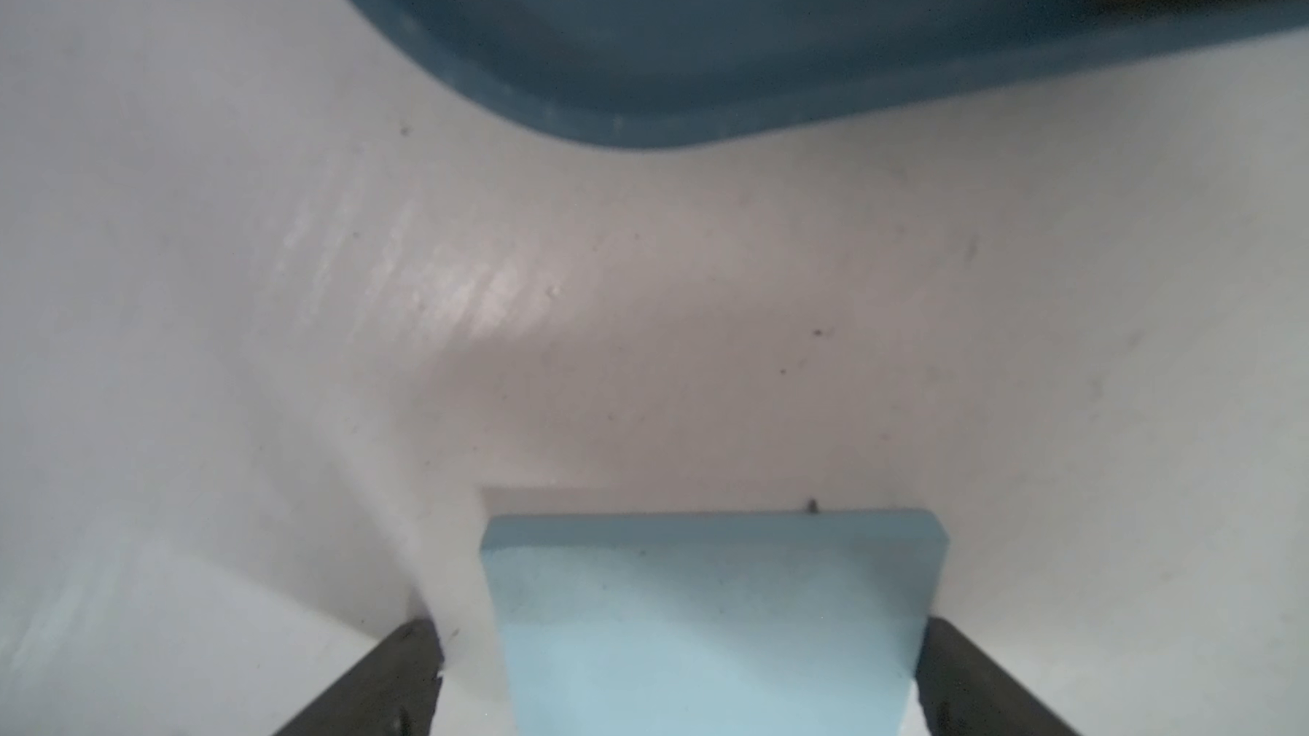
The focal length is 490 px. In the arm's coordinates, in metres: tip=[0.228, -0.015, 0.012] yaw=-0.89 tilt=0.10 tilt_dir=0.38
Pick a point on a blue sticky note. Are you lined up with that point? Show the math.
Blue sticky note: at (710, 565)
Spot straight below the gripper: (654, 633)
Error right in the picture ~ 0.009 m
Error up in the picture ~ 0.018 m
Picture right, in the arm's axes = (cos(yaw), sin(yaw)) = (cos(-0.89), sin(-0.89)) = (0.629, -0.777)
Picture up, in the arm's axes = (-sin(yaw), cos(yaw)) = (0.777, 0.629)
Move = error right * picture right + error up * picture up = 0.009 * (0.629, -0.777) + 0.018 * (0.777, 0.629) = (0.020, 0.004) m
Goal = tip + move = (0.228, -0.015) + (0.020, 0.004) = (0.248, -0.011) m
Distance to move = sqrt(0.020**2 + 0.004**2) = 0.02040 m
Lined up (within 0.02 m)? 0.02040 >= 0.02, so no
